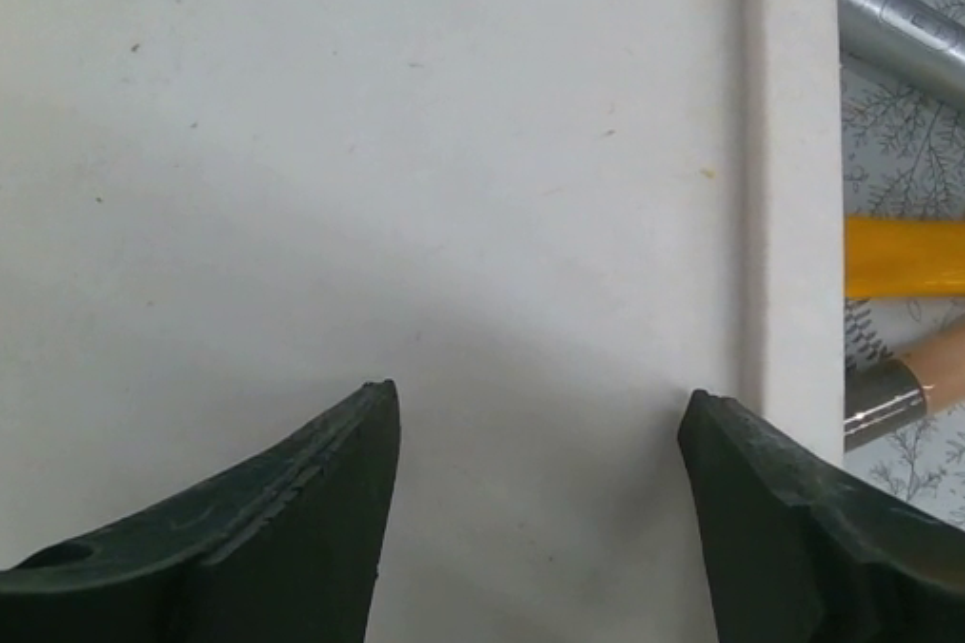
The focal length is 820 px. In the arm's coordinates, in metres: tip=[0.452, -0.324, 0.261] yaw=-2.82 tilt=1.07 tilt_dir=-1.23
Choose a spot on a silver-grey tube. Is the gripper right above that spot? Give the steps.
Silver-grey tube: at (903, 37)
Going straight down, the gripper lands at: (544, 417)
Offset right in the picture ~ 0.159 m
Offset up in the picture ~ 0.192 m
Picture right, in the arm's axes = (cos(yaw), sin(yaw)) = (cos(-2.82), sin(-2.82)) = (-0.949, -0.316)
Picture up, in the arm's axes = (-sin(yaw), cos(yaw)) = (0.316, -0.949)
Move = offset right * picture right + offset up * picture up = 0.159 * (-0.949, -0.316) + 0.192 * (0.316, -0.949) = (-0.090, -0.232) m
Target = tip + move = (0.452, -0.324) + (-0.090, -0.232) = (0.362, -0.556) m
Distance to move = sqrt((-0.090)**2 + (-0.232)**2) = 0.249 m
Lined up (within 0.02 m)? 0.249 >= 0.02, so no
